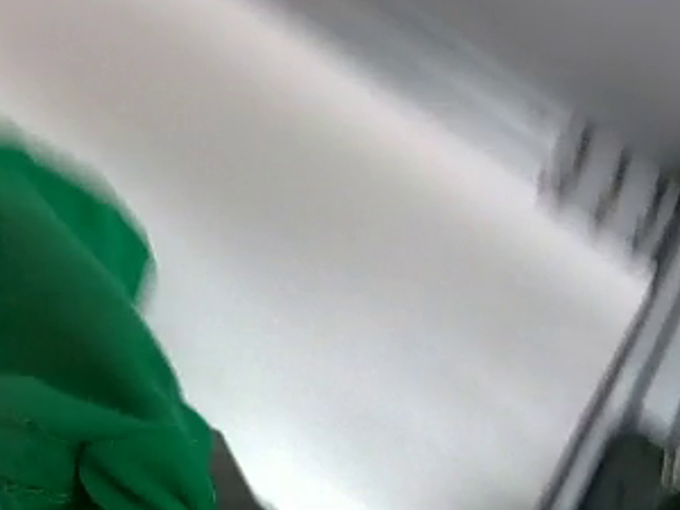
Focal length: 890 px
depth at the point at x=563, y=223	58.3 cm
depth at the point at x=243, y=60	55.5 cm
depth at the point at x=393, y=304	52.5 cm
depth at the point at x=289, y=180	53.3 cm
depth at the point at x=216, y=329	48.4 cm
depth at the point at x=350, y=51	59.2 cm
